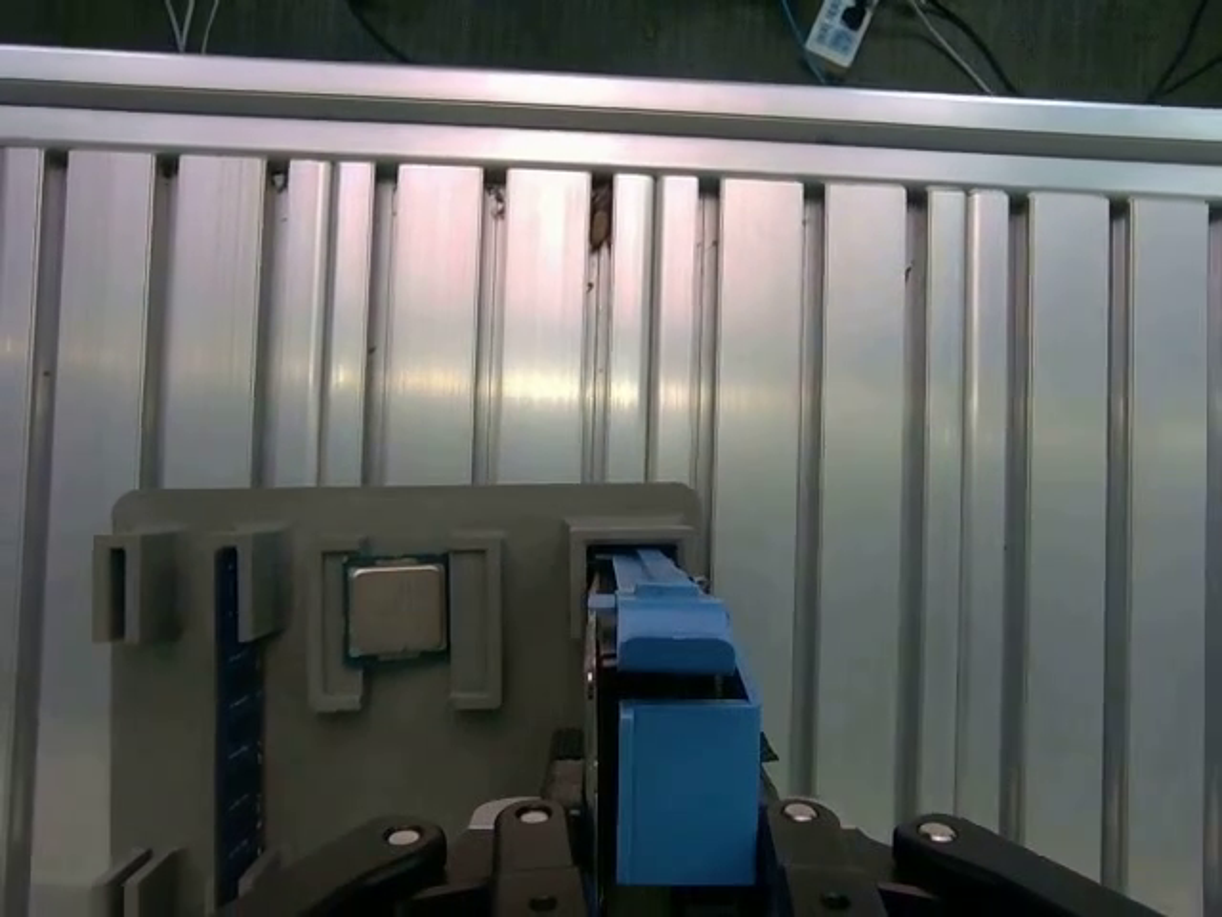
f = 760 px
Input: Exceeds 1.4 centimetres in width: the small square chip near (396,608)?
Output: yes
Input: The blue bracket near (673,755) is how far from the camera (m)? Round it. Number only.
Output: 0.11
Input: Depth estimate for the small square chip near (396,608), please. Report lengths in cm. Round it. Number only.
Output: 26
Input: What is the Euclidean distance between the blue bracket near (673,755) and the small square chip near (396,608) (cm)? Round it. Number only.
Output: 17
